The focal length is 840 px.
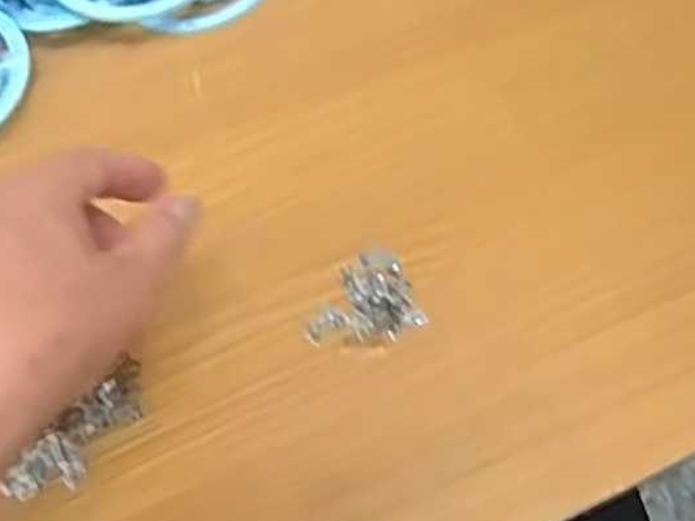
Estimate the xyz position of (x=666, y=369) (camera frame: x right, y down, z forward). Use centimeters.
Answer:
(15.2, 5.1, 41.1)

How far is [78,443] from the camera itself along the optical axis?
0.39m

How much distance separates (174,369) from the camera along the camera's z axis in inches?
15.90

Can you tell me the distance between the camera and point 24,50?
483 mm

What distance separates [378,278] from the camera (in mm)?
427

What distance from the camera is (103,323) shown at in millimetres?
279

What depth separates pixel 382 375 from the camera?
0.41 meters

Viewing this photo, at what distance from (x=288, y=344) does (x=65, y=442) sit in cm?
11.1

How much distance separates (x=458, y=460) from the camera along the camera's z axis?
39.0 centimetres

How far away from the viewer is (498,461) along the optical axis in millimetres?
386

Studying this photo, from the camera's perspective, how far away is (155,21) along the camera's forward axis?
1.654ft

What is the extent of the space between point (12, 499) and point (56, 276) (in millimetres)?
155

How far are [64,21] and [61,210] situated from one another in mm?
249

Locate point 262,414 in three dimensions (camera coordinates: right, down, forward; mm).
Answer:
(-40, 71, 401)

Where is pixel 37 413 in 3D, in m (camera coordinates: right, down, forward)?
(-0.093, 0.045, 0.255)
